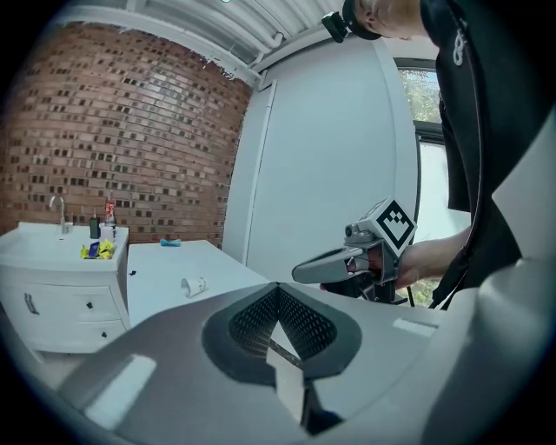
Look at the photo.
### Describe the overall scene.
A fisheye view from a gripper looks across a room with a brick wall, a white sink cabinet and a white table with a cup lying on its side. On the right, a person in dark clothing holds a second gripper device with a black-and-white marker on it. Behind the person is a window with greenery outside.

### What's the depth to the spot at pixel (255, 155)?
Roughly 1045 mm.

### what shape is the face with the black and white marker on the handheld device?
Square, tilted like a diamond

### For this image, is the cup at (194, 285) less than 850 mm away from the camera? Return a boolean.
True

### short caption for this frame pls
Gripper view of a room with a sink and table

